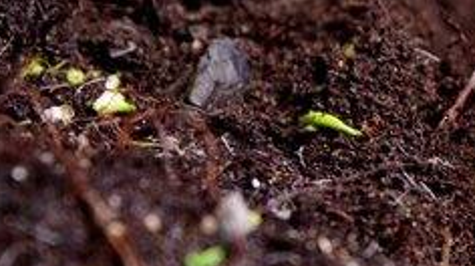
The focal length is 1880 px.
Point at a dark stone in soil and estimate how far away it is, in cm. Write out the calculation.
Location: (220, 75)
Opposite edges: (200, 105), (238, 43)
Size in the image = √((238 − 200)² + (105 − 43)²) = 73 px
Physical size ≈ 2.0 cm
Depth = focal length × physical size ÷ size in the image = 1880 × 2.0 ÷ 73 = 51.5 cm
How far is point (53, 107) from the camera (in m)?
0.470
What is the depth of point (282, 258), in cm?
42.8
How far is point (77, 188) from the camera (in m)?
0.420
